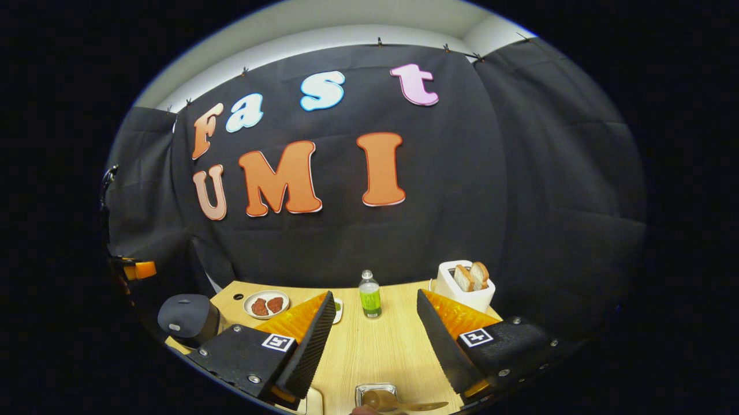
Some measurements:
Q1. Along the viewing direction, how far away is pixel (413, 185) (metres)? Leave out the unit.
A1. 0.714

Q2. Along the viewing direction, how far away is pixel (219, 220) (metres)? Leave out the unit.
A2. 0.703

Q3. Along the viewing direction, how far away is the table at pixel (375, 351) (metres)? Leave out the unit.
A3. 0.371

